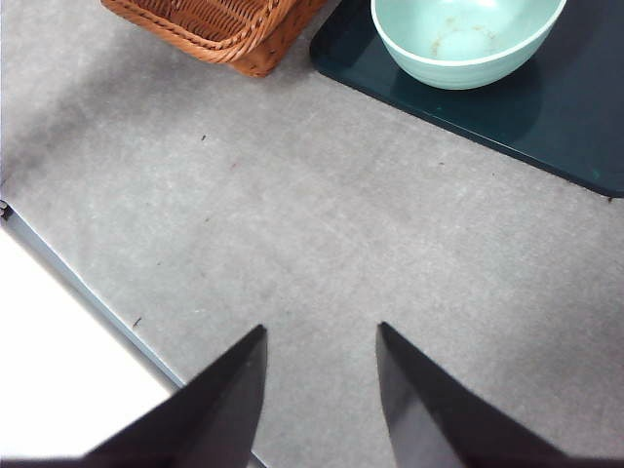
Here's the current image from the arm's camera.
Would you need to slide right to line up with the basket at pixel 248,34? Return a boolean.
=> false
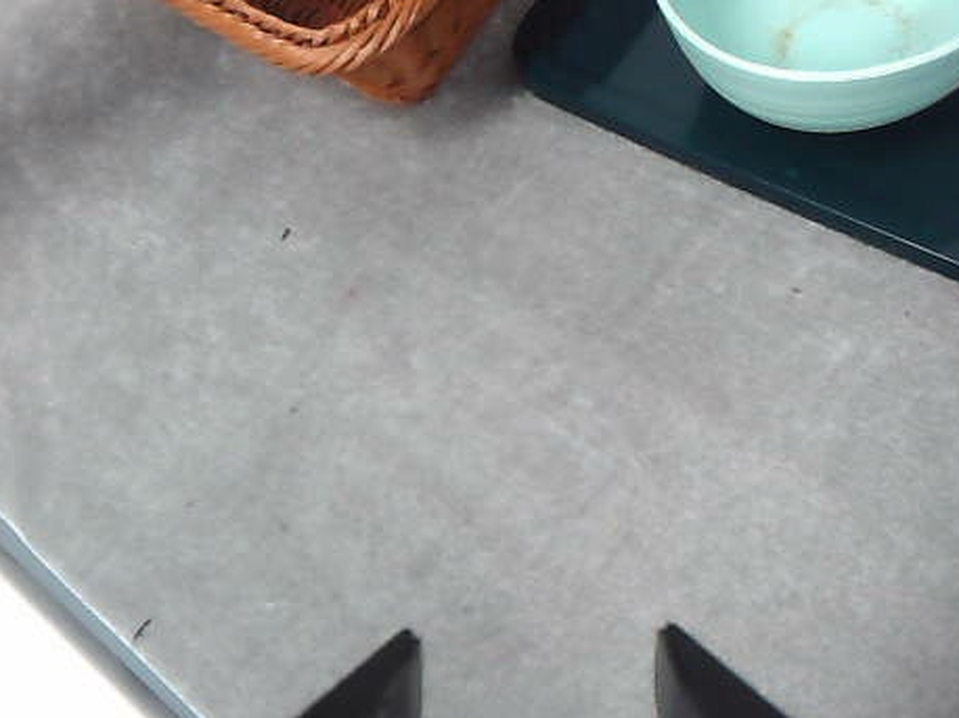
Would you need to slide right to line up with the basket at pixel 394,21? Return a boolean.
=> false
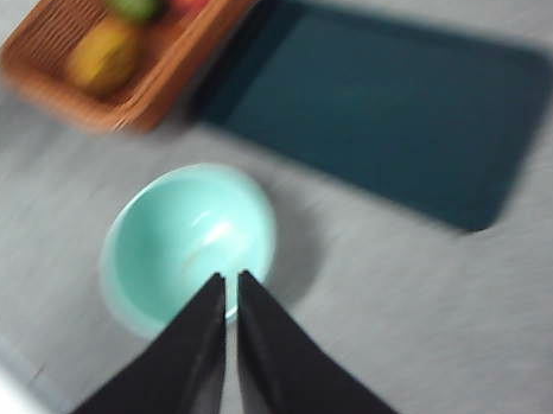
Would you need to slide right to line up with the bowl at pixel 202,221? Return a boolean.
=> false
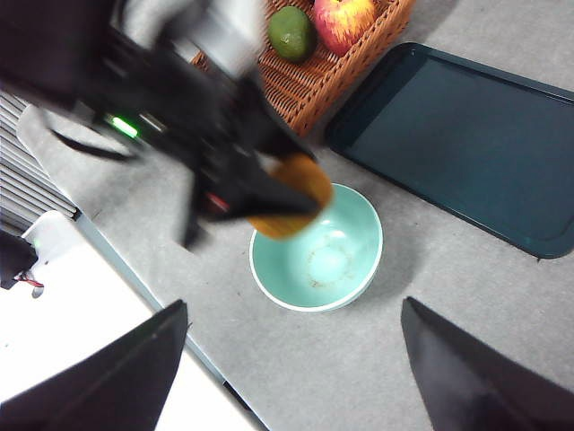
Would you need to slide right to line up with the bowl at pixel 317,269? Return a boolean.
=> true
